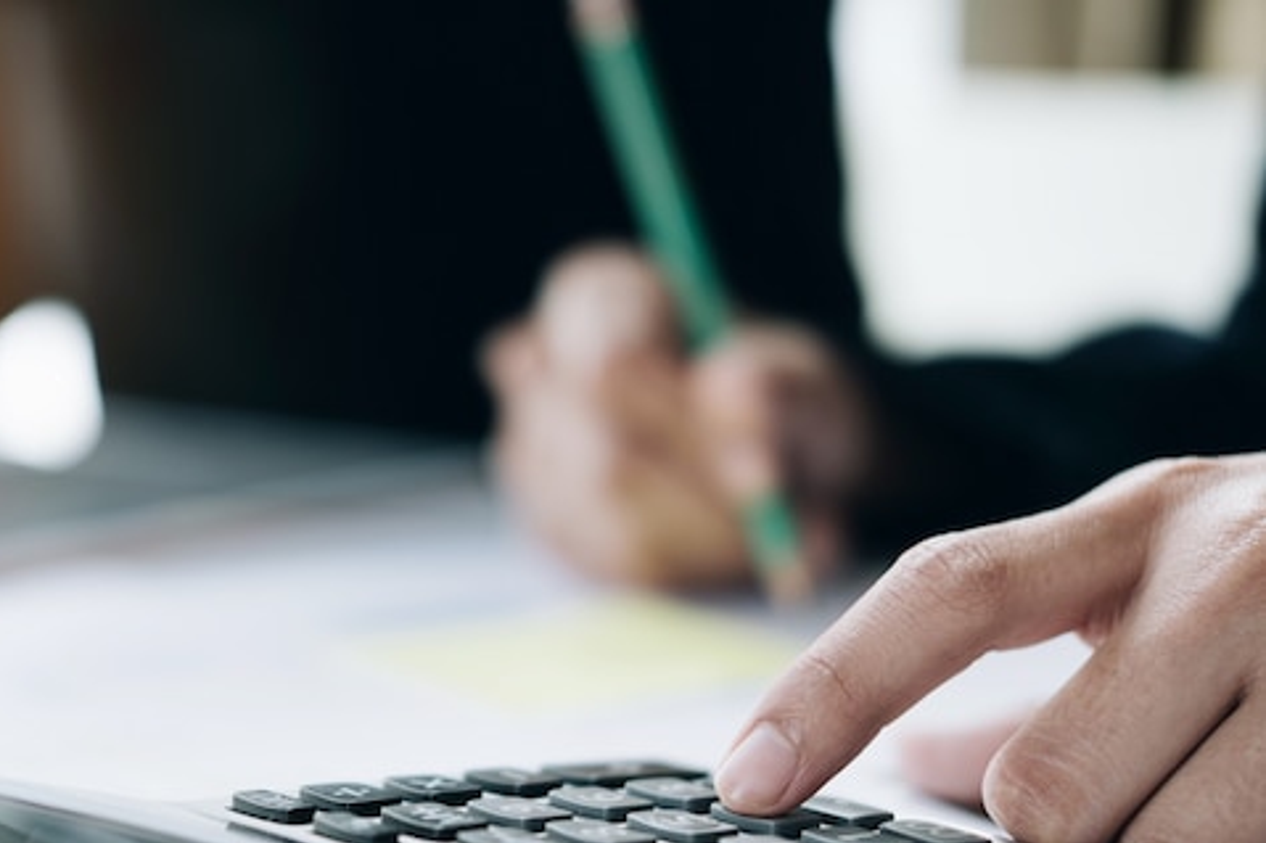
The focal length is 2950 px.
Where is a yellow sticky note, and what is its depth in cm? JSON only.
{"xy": [585, 656], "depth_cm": 62.0}
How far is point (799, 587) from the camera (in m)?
0.701
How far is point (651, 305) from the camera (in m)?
0.774
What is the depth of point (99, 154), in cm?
88.4
